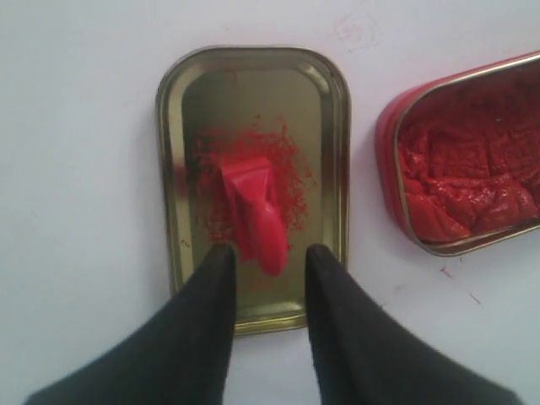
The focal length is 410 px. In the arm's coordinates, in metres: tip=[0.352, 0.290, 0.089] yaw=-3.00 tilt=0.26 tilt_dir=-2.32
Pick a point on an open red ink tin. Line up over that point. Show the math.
Open red ink tin: at (472, 161)
Spot straight below the gripper: (232, 218)
Gap right in the image ≈ 0.125 m
Gap up in the image ≈ 0.025 m
Image right, in the arm's axes = (cos(yaw), sin(yaw)) = (cos(-3.00), sin(-3.00)) = (-0.990, -0.141)
Image up, in the arm's axes = (-sin(yaw), cos(yaw)) = (0.141, -0.990)
Move = gap right × image right + gap up × image up = 0.125 × (-0.990, -0.141) + 0.025 × (0.141, -0.990) = (-0.120, -0.042) m
Goal = tip + move = (0.352, 0.290) + (-0.120, -0.042) = (0.232, 0.248) m
Length of the move = √((-0.120)² + (-0.042)²) = 0.127 m
Lined up already (within 0.02 m)? 0.127 ≥ 0.02, so no
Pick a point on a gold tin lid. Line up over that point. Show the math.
Gold tin lid: at (334, 126)
Spot straight below the gripper: (232, 218)
Gap right in the image ≈ 0.050 m
Gap up in the image ≈ 0.042 m
Image right, in the arm's axes = (cos(yaw), sin(yaw)) = (cos(-3.00), sin(-3.00)) = (-0.990, -0.141)
Image up, in the arm's axes = (-sin(yaw), cos(yaw)) = (0.141, -0.990)
Move = gap right × image right + gap up × image up = 0.050 × (-0.990, -0.141) + 0.042 × (0.141, -0.990) = (-0.044, -0.049) m
Goal = tip + move = (0.352, 0.290) + (-0.044, -0.049) = (0.308, 0.241) m
Length of the move = √((-0.044)² + (-0.049)²) = 0.066 m
Lined up already (within 0.02 m)? 0.066 ≥ 0.02, so no
